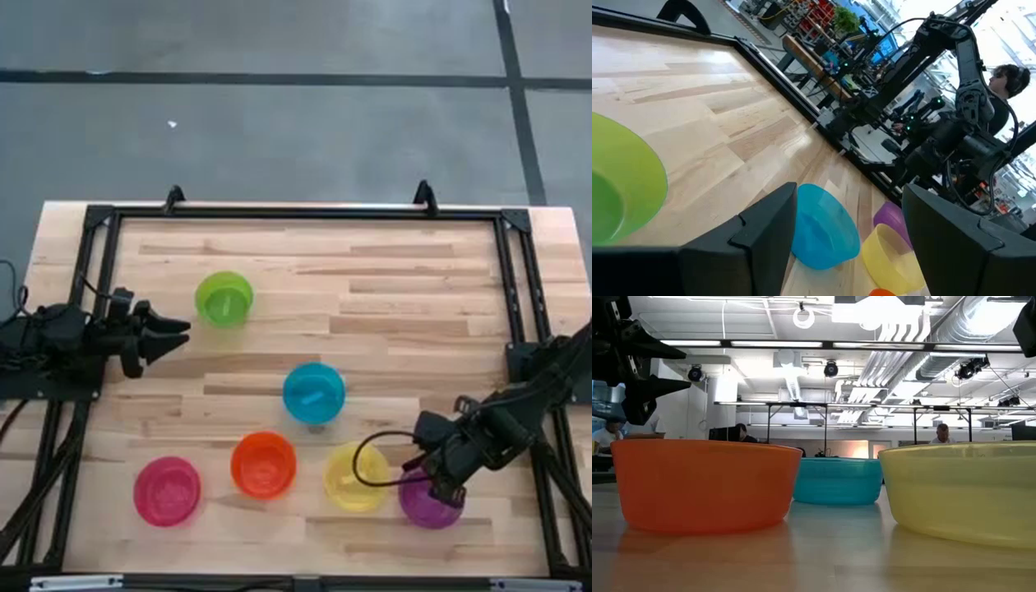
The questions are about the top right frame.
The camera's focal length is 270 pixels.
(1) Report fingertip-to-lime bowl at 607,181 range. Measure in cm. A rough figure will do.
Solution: 23 cm.
